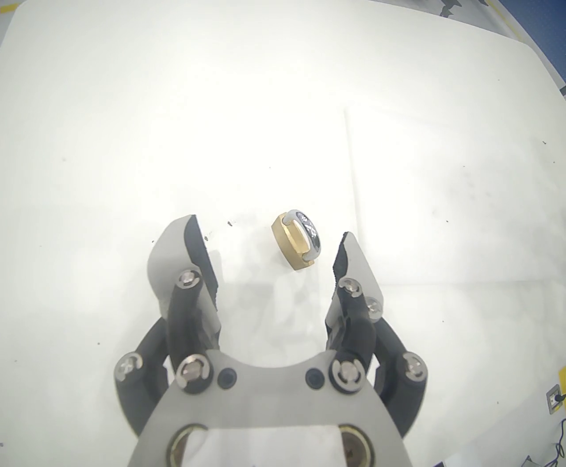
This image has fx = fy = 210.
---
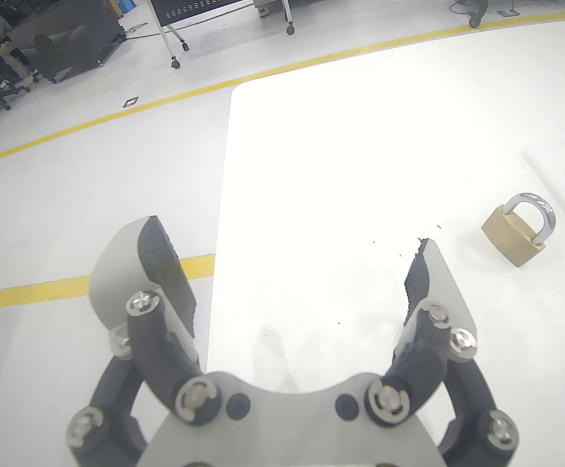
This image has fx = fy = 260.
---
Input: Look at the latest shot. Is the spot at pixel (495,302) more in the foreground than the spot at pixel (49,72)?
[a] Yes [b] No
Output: a
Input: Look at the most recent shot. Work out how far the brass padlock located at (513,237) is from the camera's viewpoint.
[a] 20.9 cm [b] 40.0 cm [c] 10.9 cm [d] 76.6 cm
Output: a
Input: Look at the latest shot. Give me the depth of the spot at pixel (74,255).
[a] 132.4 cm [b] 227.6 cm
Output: a
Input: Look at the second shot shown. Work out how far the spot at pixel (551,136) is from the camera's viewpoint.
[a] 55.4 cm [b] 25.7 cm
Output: b
